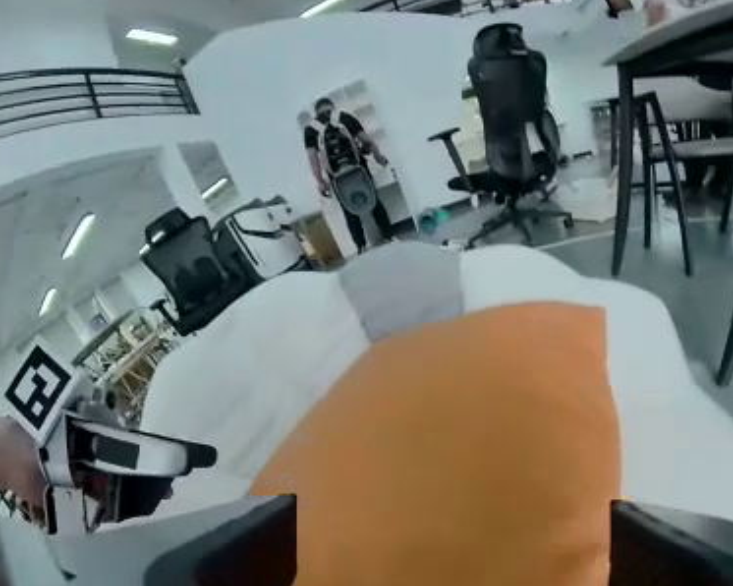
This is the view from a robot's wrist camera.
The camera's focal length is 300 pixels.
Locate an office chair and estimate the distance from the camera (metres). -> (513,109), 1.26 metres
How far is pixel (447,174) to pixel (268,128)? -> 2.38 metres
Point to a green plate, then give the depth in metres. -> not visible
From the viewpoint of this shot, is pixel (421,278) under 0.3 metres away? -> no
